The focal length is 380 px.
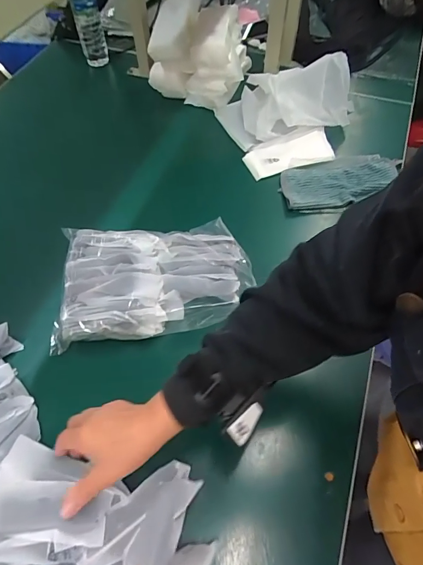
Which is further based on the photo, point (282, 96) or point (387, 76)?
point (387, 76)

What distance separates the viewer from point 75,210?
3.727 ft

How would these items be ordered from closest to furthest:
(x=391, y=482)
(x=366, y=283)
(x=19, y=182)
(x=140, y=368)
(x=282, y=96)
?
(x=366, y=283) < (x=391, y=482) < (x=140, y=368) < (x=282, y=96) < (x=19, y=182)

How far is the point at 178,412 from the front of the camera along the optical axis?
0.393m

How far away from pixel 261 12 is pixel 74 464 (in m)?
1.277

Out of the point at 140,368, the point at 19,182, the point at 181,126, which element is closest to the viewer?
the point at 140,368

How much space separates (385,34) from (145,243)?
94.6cm

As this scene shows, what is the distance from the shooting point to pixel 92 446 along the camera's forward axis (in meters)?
0.396

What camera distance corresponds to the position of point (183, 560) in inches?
15.97

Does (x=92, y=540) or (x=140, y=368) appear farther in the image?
(x=140, y=368)

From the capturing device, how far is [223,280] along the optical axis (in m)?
0.613

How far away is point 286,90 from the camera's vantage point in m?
0.765

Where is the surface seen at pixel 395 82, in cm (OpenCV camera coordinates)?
(46.4, -50.4, 94.4)

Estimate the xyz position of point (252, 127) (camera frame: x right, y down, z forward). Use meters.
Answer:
(0.096, -0.363, 0.877)

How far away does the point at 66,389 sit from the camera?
598 millimetres

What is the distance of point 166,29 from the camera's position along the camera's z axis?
2.599ft

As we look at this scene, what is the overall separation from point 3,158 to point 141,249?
1.970ft

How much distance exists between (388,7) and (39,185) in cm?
109.3

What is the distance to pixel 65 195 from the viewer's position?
42.38 inches

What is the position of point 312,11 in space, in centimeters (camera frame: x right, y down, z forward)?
(32.4, -86.3, 119.2)

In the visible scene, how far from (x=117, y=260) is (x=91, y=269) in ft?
0.135

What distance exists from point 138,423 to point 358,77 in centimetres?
95.7

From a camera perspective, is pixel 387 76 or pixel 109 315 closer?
pixel 109 315
